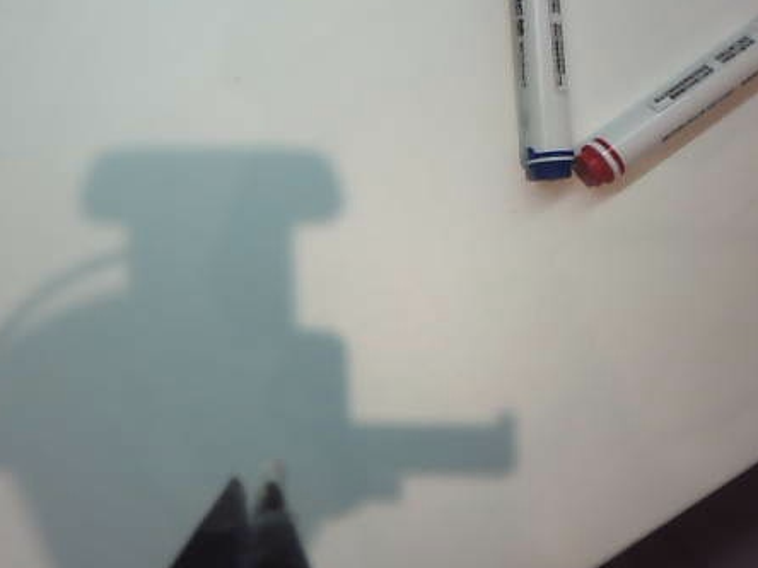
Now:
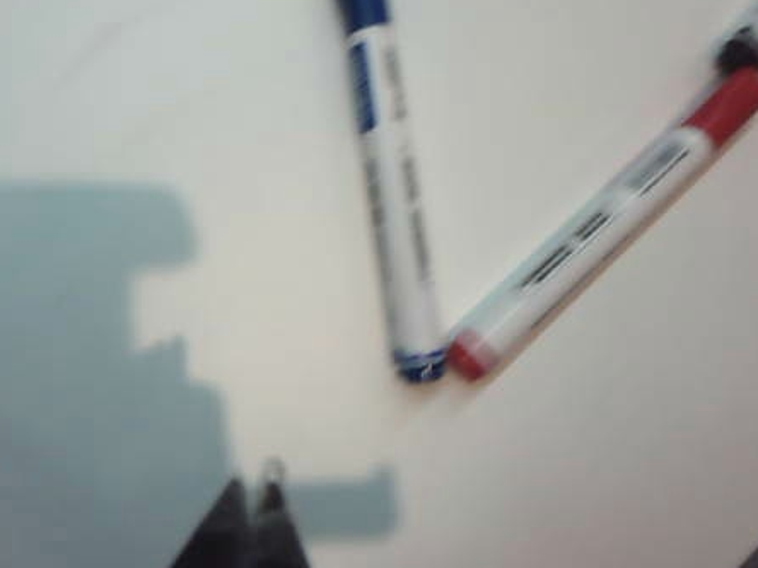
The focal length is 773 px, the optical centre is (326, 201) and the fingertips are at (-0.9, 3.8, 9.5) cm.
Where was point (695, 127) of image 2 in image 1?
out of view
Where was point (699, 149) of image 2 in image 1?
out of view
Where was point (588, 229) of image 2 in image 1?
[731, 52]
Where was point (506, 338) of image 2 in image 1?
[634, 149]
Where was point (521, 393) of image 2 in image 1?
[653, 203]
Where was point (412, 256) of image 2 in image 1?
[550, 65]
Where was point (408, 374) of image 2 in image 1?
[538, 172]
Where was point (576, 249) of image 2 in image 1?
[714, 71]
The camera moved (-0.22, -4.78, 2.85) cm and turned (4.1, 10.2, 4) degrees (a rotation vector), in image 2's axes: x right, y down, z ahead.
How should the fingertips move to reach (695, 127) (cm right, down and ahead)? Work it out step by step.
Same point in image 1: out of view, so can't triangulate
Estimated depth ≈ 26.5 cm
Right of the camera ≈ 12.5 cm
Down from the camera ≈ -2.5 cm
From the fingertips = (right, down, depth) - fingertips = (12.5, -2.5, 26.5) - (-0.9, 3.8, 9.5) = (13.4, -6.3, 17.0) cm
If I closed now, would that point be between the fingertips? no
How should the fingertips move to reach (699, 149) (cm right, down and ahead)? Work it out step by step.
Same point in image 1: out of view, so can't triangulate
Estimated depth ≈ 26.3 cm
Right of the camera = (x - centre x) · depth / focal length = (699 - 326) · 26.3 / 773 = 12.7 cm
Down from the camera = (y - centre y) · depth / focal length = (149 - 201) · 26.3 / 773 = -1.8 cm
From the fingertips = (right, down, depth) - fingertips = (12.7, -1.8, 26.3) - (-0.9, 3.8, 9.5) = (13.6, -5.6, 16.8) cm
If I closed now, would that point be between the fingertips? no
